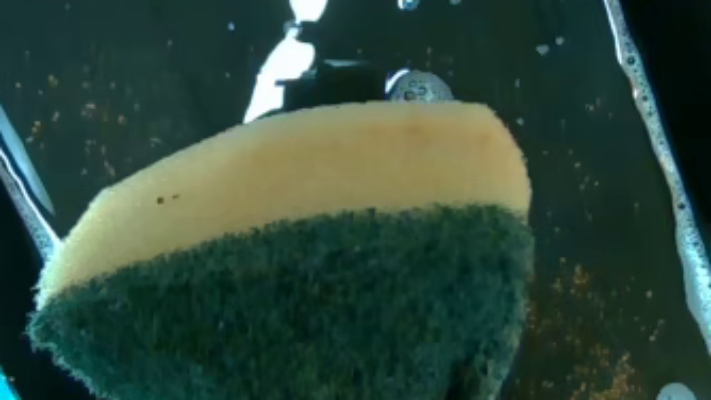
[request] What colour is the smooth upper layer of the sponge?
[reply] The smooth upper layer is a pale yellow-beige.
[request] How long would a straight line from the surface at (454,20) to the spot near (309,311) be, in millimetres? A rough figure will do.
[reply] 142 millimeters.
[request] distance the surface at (22,124) and the surface at (307,288)
Measure in millimetres. A rough figure will do.
[reply] 156 millimeters.
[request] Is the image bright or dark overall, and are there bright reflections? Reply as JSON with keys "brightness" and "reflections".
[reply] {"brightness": "dark", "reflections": true}
[request] Are the camera and the spot near (309,311) separated by more than 39 millimeters? True or false?
[reply] True.
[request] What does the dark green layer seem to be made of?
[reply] It seems to be made of coarse, scratchy scouring fibre.
